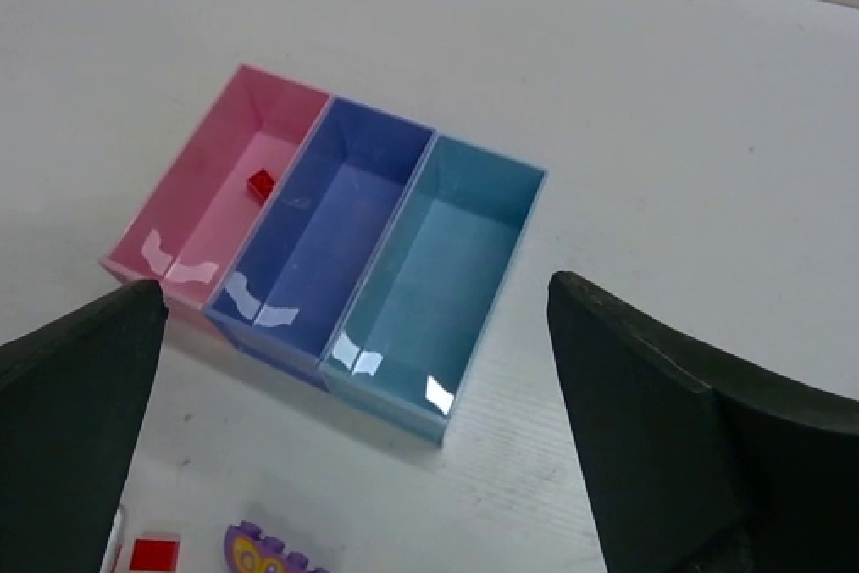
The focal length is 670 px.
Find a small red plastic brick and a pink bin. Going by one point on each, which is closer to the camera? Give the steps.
Small red plastic brick: pixel (155, 553), depth ≈ 37.8 cm
Pink bin: pixel (188, 233), depth ≈ 47.4 cm
Comparison: 37.8 < 47.4
Closer: small red plastic brick
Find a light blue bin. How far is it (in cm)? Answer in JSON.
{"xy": [399, 355], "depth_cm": 42.6}
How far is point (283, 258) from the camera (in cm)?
45.5
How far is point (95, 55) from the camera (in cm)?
57.0
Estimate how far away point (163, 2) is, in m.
0.60
